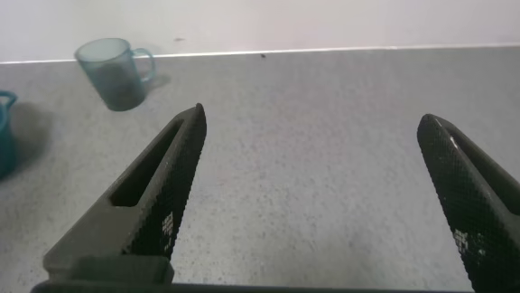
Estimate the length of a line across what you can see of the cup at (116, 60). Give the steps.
Real size ≈ 13.1 cm
Endpoints: (102, 39), (142, 101)
Size in the image = √((142 − 102)² + (101 − 39)²) = 74 px
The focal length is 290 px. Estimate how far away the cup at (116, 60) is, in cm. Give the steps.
Depth = focal length × real size / size in the image = 290 × 13.1 / 74 = 51.3 cm
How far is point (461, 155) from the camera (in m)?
0.094
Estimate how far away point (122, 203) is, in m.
0.079
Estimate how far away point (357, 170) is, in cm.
45.6
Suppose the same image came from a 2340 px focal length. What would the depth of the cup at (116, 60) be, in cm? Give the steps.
Depth = focal length × real size / size in the image = 2340 × 13.1 / 74 = 414.2 cm
